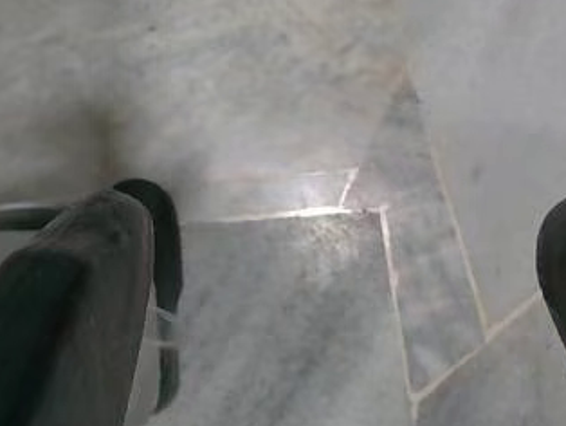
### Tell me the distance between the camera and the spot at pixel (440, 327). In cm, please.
approx. 65.1 cm

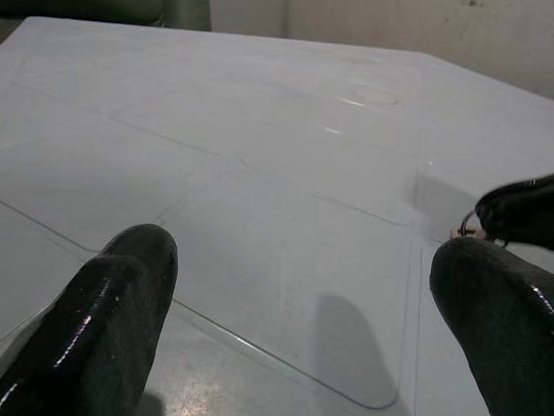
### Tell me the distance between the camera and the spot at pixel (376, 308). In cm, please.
approx. 15.3 cm

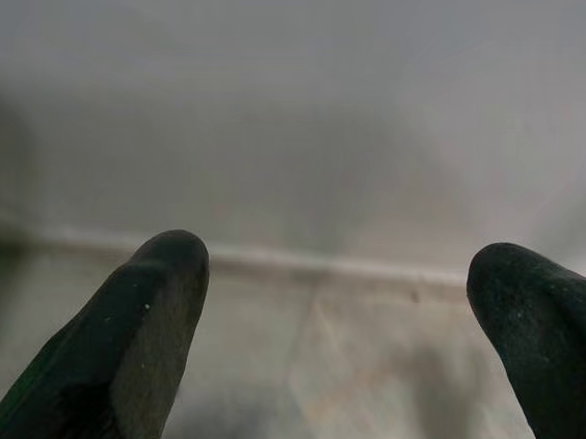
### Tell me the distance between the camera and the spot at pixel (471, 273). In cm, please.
approx. 10.1 cm

